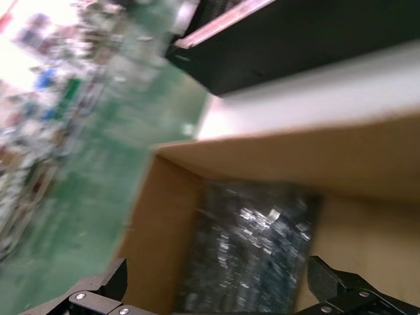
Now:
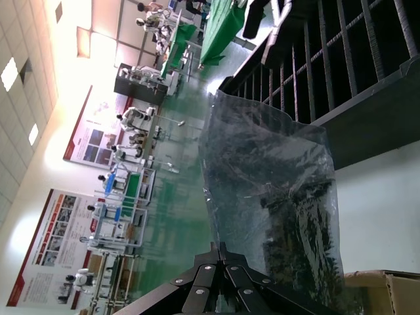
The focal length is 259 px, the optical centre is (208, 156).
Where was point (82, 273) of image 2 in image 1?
out of view
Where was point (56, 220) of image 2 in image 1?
out of view
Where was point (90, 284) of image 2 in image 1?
[1, 177]
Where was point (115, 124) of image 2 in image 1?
[72, 14]
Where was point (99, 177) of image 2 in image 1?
[35, 68]
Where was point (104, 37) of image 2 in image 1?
out of view
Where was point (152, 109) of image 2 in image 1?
[121, 8]
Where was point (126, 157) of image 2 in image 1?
[76, 57]
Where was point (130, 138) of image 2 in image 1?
[86, 33]
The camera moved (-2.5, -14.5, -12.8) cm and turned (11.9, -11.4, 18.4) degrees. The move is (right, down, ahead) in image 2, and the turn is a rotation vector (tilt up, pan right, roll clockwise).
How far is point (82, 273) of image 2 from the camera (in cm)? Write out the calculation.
Match in image 1: out of view, so can't triangulate
Depth ≈ 611.4 cm
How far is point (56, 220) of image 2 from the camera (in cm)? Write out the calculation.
Match in image 1: out of view, so can't triangulate
Depth ≈ 695.1 cm
